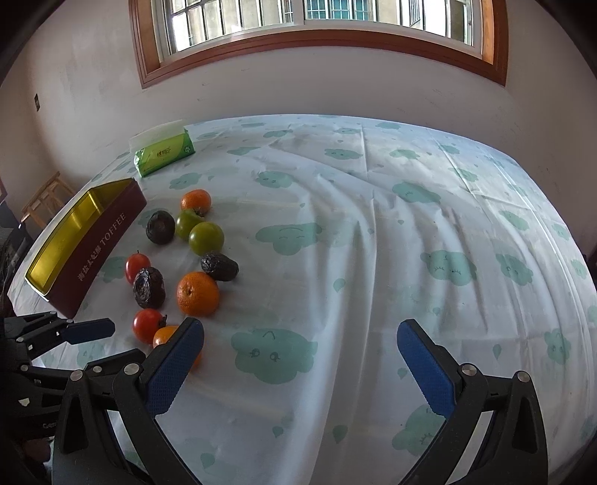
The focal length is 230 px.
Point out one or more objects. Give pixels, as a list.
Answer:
- wooden chair (45, 193)

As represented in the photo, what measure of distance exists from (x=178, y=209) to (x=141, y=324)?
0.191 meters

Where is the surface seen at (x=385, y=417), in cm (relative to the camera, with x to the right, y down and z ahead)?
(5.8, 11.2, 11.8)

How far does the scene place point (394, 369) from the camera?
141 millimetres

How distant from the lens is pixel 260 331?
17.1 cm

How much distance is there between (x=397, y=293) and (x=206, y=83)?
1008mm

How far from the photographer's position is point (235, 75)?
66.2cm

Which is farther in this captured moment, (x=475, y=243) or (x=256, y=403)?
(x=475, y=243)

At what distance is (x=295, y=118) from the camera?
0.528 m

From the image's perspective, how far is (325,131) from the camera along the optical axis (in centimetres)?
44.7

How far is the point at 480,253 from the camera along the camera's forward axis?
0.669 ft

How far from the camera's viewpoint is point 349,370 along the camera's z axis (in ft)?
0.473

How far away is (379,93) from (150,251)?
0.805 m

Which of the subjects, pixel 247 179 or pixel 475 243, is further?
pixel 247 179

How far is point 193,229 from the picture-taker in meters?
0.211

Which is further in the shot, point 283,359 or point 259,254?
point 259,254

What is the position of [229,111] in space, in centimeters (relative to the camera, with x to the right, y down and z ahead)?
(-28.9, -58.1, 78.3)

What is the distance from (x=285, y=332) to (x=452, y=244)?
0.198m
